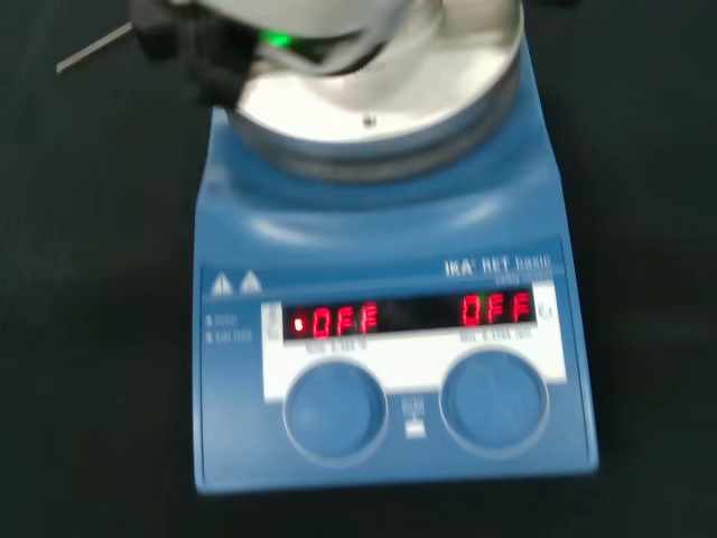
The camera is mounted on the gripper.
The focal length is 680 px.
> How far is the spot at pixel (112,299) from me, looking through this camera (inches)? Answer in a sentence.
As far as I can tell, the spot at pixel (112,299) is 13.9 inches from the camera.
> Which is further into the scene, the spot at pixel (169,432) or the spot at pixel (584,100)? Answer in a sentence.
Of the spot at pixel (169,432) and the spot at pixel (584,100), the one farther from the camera is the spot at pixel (584,100).
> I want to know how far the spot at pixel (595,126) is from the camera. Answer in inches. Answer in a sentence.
The spot at pixel (595,126) lies at roughly 15.0 inches from the camera.
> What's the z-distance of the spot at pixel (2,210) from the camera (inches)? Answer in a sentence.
The distance from the camera to the spot at pixel (2,210) is 15.2 inches.
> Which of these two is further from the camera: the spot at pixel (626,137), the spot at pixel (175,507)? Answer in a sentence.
Comparing the spot at pixel (626,137) with the spot at pixel (175,507), the object at greater depth is the spot at pixel (626,137).
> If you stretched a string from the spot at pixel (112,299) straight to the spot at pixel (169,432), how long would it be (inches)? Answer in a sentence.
Measured point to point, the spot at pixel (112,299) and the spot at pixel (169,432) are 3.1 inches apart.
